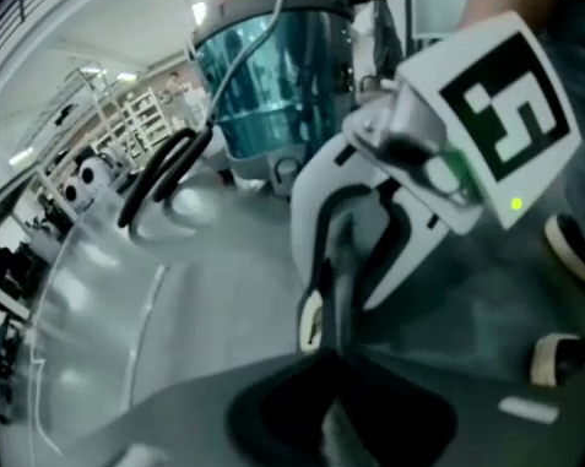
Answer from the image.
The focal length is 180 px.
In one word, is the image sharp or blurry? Blurry
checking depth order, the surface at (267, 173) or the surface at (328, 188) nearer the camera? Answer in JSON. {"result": "surface at (328, 188)"}
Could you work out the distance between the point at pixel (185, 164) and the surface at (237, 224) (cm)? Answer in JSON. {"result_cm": 27}
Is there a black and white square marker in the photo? Yes, there is.
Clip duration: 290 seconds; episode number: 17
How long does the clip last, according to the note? The clip lasts 290 seconds.
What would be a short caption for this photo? Wide-angle gripper view in a cluttered indoor workspace
